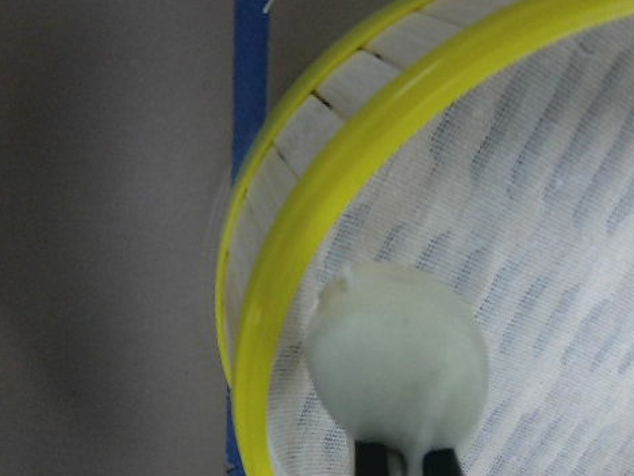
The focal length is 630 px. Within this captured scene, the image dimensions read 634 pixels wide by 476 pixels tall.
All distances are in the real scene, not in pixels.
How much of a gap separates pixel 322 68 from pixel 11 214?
0.331 ft

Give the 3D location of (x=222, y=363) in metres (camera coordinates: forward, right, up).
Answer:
(0.219, -0.033, -0.043)

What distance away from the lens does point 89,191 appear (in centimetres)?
19.2

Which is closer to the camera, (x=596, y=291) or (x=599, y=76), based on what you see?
(x=599, y=76)

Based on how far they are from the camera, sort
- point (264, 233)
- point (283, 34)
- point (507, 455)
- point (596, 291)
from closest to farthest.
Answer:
1. point (264, 233)
2. point (283, 34)
3. point (596, 291)
4. point (507, 455)

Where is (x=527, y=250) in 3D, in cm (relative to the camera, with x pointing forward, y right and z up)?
(20.1, 6.9, -0.4)

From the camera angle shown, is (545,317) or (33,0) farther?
(545,317)

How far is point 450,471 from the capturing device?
0.443 feet

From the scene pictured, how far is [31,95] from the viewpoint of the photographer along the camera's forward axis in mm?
178

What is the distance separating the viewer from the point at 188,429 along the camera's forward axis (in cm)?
23.5

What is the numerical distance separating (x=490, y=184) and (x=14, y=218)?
142 millimetres

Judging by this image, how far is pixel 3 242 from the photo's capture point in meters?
0.193

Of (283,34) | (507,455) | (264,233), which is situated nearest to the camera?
(264,233)

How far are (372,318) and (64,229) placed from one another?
0.105m

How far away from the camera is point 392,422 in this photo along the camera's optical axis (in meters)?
0.142

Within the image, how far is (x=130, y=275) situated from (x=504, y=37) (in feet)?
0.444

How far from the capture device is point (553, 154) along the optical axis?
0.616ft

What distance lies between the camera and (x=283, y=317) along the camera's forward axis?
148 millimetres

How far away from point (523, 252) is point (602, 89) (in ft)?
0.180

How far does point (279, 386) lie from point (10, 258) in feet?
0.296

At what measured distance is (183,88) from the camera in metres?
0.185

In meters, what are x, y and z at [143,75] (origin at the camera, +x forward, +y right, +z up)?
(0.182, -0.049, 0.046)
